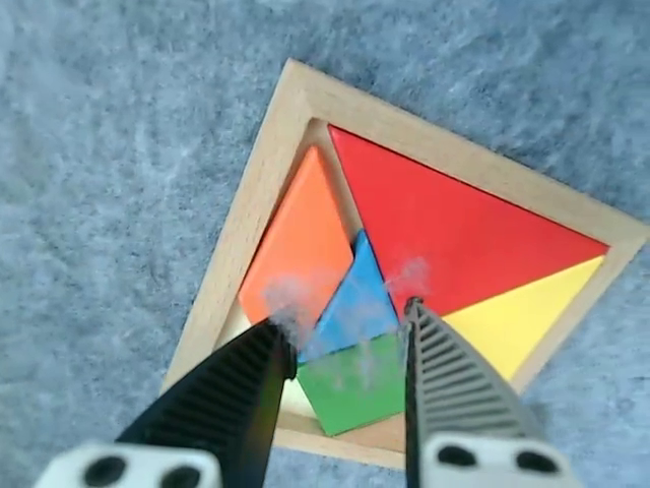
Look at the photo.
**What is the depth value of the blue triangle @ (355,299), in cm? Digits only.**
13.5

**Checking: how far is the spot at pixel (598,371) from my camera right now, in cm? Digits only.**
17.7

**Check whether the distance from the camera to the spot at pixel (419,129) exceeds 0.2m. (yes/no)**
No

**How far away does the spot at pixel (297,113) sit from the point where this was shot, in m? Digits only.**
0.110

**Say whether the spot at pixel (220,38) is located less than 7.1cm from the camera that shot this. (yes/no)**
No

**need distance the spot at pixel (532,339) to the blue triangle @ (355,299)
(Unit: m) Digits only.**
0.064

